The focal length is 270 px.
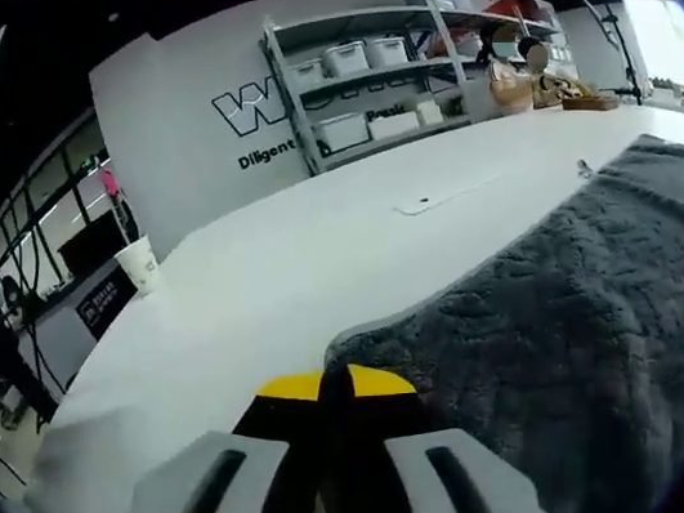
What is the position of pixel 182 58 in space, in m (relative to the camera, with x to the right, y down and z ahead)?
(-1.467, -1.824, 1.692)

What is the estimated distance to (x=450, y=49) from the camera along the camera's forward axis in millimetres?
1746

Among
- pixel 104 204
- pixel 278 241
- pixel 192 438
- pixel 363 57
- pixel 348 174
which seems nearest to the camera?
pixel 192 438

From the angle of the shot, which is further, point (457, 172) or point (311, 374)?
point (457, 172)

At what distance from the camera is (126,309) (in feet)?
1.091

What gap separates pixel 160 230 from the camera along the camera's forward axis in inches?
82.11

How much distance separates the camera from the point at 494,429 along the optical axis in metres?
0.069

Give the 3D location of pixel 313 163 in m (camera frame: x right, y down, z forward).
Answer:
(-0.246, -0.819, 2.286)

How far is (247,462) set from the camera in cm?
5.2

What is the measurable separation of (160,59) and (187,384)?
9.429 feet

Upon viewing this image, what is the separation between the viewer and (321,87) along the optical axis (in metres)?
1.684

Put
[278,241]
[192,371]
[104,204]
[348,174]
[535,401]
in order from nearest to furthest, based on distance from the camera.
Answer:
1. [535,401]
2. [192,371]
3. [278,241]
4. [348,174]
5. [104,204]

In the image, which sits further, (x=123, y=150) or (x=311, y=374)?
(x=123, y=150)

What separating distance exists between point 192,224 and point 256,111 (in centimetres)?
119.4

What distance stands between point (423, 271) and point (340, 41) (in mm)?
2803

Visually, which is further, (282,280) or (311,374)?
(282,280)

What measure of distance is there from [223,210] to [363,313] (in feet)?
8.030

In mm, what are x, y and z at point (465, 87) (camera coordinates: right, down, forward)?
(790, -1053, 1341)

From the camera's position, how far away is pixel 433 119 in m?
2.234

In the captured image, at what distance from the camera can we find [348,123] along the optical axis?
2039mm

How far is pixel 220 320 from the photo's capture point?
21.4 cm

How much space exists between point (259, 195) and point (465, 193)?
233.7cm

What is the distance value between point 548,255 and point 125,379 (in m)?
0.339
